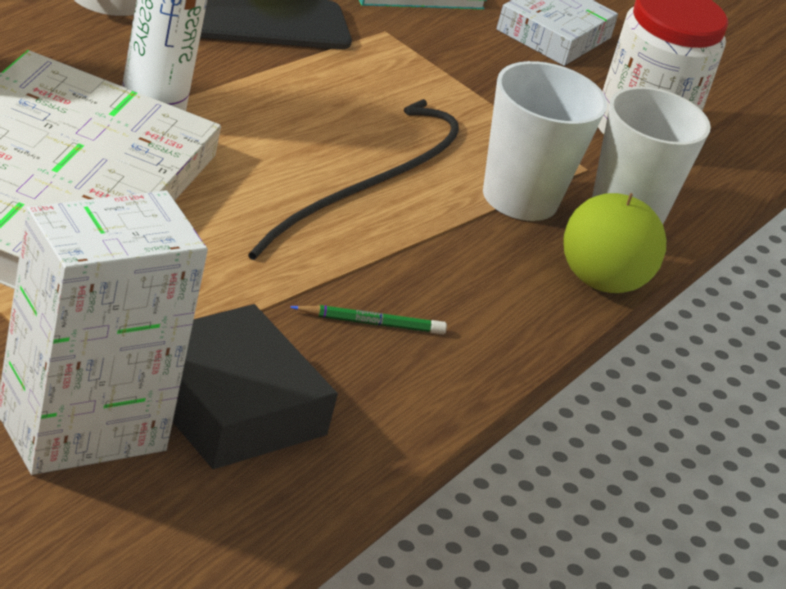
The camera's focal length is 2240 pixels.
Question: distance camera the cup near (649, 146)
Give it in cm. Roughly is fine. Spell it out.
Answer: one hundred seventy-two centimetres

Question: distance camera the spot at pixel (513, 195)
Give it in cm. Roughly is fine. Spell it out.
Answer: one hundred seventy-seven centimetres

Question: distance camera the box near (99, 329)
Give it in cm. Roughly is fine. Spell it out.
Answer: one hundred thirty-seven centimetres

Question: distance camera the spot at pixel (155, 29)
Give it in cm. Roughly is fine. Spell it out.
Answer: one hundred seventy-two centimetres

